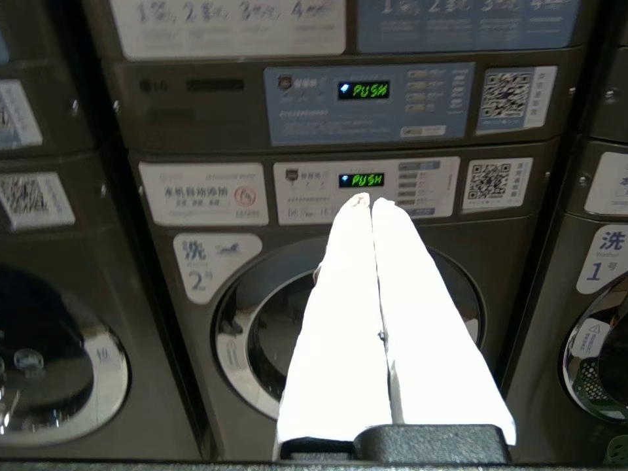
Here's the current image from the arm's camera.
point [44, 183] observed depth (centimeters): 67.0
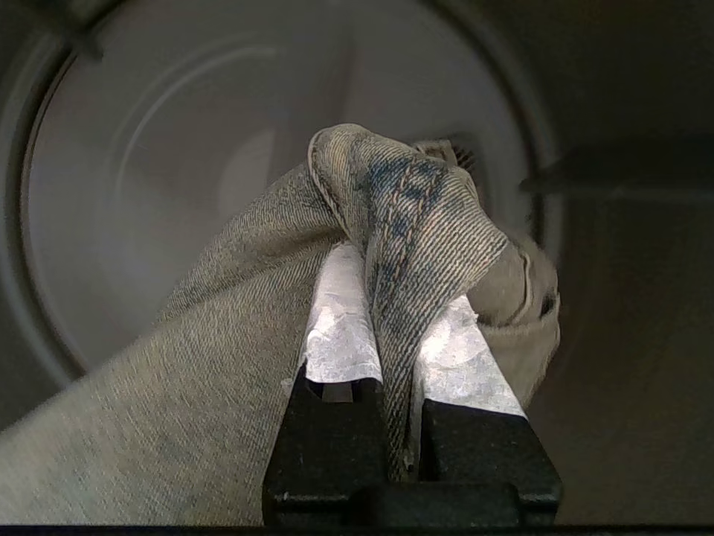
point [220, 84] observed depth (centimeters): 53.7
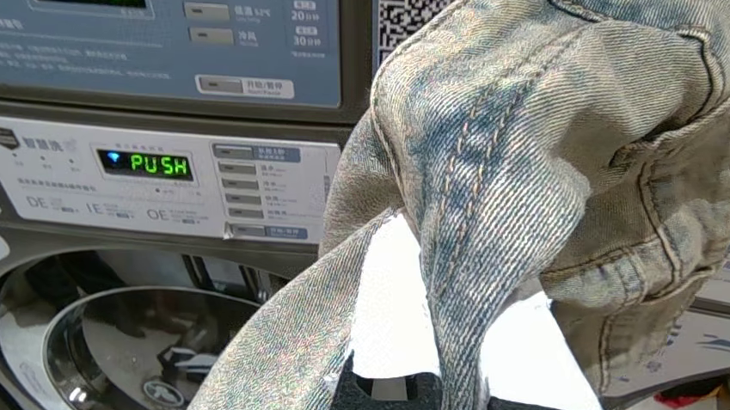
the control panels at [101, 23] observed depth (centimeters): 35.8
